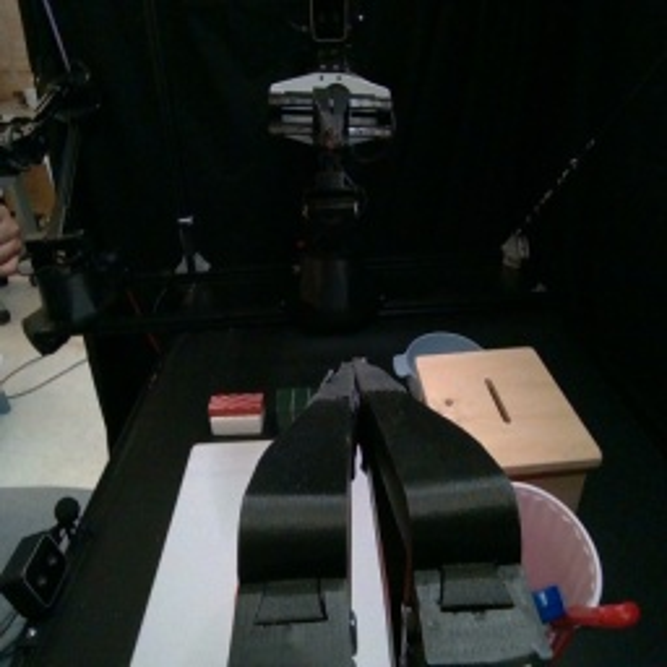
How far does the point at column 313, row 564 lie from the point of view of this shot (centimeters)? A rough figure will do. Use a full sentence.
Seen from the camera, the point at column 313, row 564 lies at a depth of 7 centimeters.
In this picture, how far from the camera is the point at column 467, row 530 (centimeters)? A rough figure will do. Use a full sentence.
Relative to the camera, the point at column 467, row 530 sits at a depth of 7 centimeters.
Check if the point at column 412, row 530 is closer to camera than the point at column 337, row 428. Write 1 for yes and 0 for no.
1
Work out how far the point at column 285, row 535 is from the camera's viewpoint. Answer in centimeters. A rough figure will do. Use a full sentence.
The point at column 285, row 535 lies at roughly 7 centimeters from the camera.
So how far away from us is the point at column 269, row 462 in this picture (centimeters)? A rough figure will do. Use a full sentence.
The depth of the point at column 269, row 462 is 8 centimeters.
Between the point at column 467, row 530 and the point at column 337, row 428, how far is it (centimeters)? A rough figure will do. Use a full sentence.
Measured in 3D, the distance from the point at column 337, row 428 to the point at column 467, row 530 is 3 centimeters.
